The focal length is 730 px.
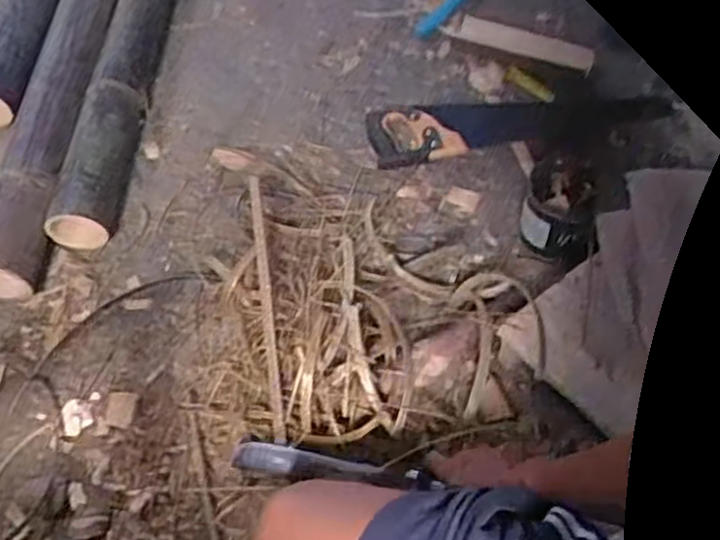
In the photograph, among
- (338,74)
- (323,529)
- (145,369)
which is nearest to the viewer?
(323,529)

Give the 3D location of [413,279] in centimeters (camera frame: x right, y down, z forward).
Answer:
(7.3, 1.3, 100.9)

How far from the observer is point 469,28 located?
115.8 centimetres

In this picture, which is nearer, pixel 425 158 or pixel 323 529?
pixel 323 529

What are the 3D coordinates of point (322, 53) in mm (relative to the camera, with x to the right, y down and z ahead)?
(-64, -366, 1243)

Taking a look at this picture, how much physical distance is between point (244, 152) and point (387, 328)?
0.390 m

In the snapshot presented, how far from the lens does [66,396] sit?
961 millimetres

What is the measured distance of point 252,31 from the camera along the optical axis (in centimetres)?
127.7

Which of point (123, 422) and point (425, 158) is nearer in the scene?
point (123, 422)

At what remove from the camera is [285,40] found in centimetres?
124.2

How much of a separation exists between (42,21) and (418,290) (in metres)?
0.749

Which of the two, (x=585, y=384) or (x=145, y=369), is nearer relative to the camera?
(x=585, y=384)

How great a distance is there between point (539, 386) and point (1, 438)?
2.212 ft

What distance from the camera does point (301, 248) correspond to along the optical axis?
1025 millimetres

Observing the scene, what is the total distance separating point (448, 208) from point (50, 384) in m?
0.604

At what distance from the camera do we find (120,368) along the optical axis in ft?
3.223

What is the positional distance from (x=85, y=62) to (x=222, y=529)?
759 millimetres

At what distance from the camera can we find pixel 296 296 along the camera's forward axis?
3.166 ft

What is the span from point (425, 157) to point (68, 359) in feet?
1.916

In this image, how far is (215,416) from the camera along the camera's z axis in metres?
0.932

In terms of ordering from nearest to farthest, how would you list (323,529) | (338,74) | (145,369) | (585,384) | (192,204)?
(323,529) < (585,384) < (145,369) < (192,204) < (338,74)

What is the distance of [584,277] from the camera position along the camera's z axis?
0.908m

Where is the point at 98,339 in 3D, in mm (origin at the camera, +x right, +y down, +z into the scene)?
(-357, 95, 1003)
